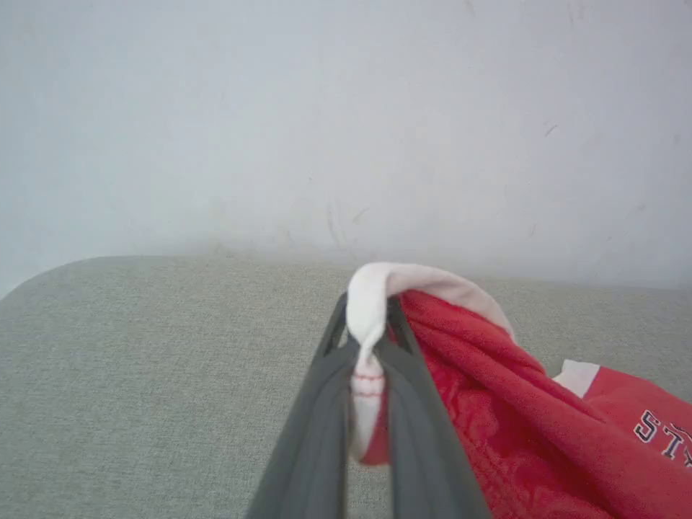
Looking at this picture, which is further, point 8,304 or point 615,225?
point 615,225

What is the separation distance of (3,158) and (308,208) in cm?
38.1

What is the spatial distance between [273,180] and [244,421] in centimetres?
28.6

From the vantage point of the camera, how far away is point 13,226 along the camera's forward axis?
529mm

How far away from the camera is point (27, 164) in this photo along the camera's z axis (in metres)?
0.461

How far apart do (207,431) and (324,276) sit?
187 millimetres

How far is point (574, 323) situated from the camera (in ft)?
1.071

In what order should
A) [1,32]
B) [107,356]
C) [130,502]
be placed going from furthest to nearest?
[1,32], [107,356], [130,502]

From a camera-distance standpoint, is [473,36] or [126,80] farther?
[126,80]

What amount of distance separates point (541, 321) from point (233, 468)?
282 millimetres

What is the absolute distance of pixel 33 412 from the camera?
0.245 m

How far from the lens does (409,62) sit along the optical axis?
1.123 feet

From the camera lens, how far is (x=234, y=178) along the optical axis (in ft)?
1.457

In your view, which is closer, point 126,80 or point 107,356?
point 107,356

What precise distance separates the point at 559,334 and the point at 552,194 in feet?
0.611

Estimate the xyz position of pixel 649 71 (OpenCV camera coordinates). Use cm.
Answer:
(30.0, -18.8, 31.5)

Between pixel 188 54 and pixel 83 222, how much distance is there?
293 millimetres

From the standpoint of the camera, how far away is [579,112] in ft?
1.143

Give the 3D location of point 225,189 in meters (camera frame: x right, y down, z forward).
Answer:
(-0.147, -0.086, 0.454)

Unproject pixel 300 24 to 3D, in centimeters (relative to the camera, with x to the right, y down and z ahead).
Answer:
(-4.3, -22.1, 33.5)

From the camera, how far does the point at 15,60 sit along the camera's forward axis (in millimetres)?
383

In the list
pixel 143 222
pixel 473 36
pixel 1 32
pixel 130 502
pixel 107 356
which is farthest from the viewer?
pixel 143 222

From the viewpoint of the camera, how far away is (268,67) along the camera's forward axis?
361 millimetres
